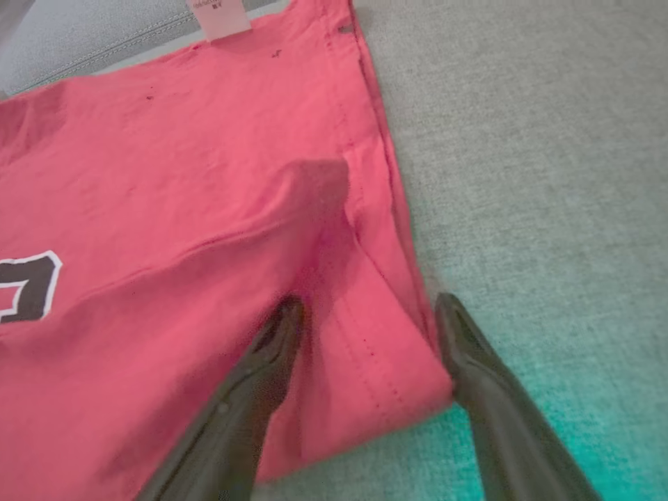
Measured point to point, the red cloth at pixel (127, 173) and the point at (538, 154) are 17.5 cm apart.
The depth of the red cloth at pixel (127, 173) is 16.9 cm.
Of the point at (538, 154) and the point at (540, 275), the one nearer the lens is the point at (540, 275).
Of the point at (309, 138) and the point at (117, 292), the one farther from the camera is the point at (309, 138).
Between the point at (60, 134) and the point at (232, 175), the greater distance from the camera belongs to the point at (60, 134).
